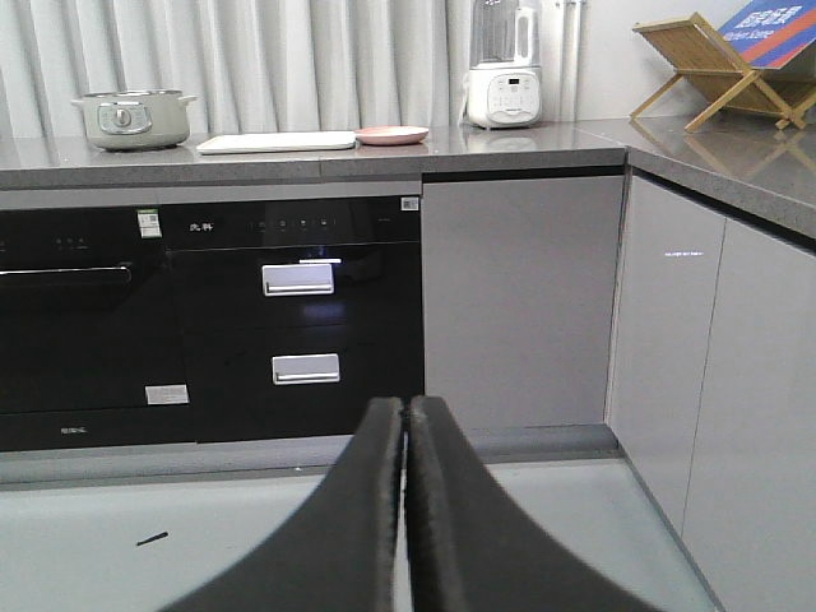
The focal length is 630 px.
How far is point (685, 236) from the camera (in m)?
1.18
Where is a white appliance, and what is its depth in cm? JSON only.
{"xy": [505, 70], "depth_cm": 176.1}
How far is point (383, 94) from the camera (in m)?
1.97
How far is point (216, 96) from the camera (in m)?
1.96
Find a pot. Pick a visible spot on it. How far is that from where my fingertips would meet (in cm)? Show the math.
Where the fingertips would meet: pixel (407, 444), depth ~ 12.0 cm
Pot: pixel (123, 120), depth ~ 153.3 cm
Ahead = object depth - fingertip depth = 153.3 - 12.0 = 141.3 cm
Right of the fingertips ~ -68.1 cm
Down from the fingertips ~ -43.0 cm
Total distance = sqrt(ahead**2 + right**2 + down**2) = sqrt(141.3**2 + (-68.1)**2 + (-43.0)**2) = 162.6 cm
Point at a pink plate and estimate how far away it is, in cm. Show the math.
Position in the image: (386, 134)
Edges: (356, 135), (425, 135)
Apparent span = 425 - 356 = 69 px
Actual span ~ 17.8 cm
Depth = focal length * actual span / apparent span = 630 * 17.8 / 69 = 162.5 cm
